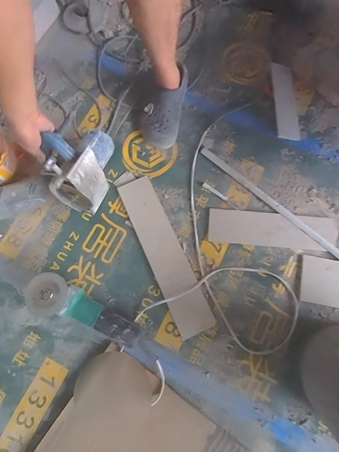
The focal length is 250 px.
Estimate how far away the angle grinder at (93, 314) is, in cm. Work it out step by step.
Opposite edges: (24, 290), (146, 337)
Physical size ≈ 30.8 cm
Size in the image = √((146 − 24)² + (337 − 290)²) = 131 px
Depth = focal length × physical size / size in the image = 250 × 30.8 / 131 = 58.8 cm
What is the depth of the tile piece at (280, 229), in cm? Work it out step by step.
Opposite edges: (208, 224), (337, 236)
Physical size ≈ 35.1 cm
Size in the image = √((337 − 208)² + (236 − 224)²) = 130 px
Depth = focal length × physical size / size in the image = 250 × 35.1 / 130 = 67.5 cm
